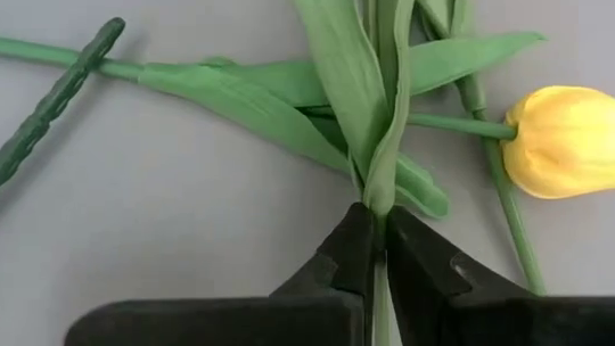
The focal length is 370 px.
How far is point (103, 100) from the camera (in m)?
0.107
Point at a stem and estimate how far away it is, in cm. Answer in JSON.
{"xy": [6, 47], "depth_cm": 10.1}
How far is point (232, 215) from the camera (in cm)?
11.3
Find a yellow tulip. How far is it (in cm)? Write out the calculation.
Pixel: (583, 149)
Edge pixels: (585, 88), (585, 192)
Apparent size = 192 - 88 = 104 px
Real size ≈ 3.1 cm
Distance = focal length × real size / apparent size = 370 × 3.1 / 104 = 11.0 cm
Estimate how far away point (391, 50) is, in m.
0.108
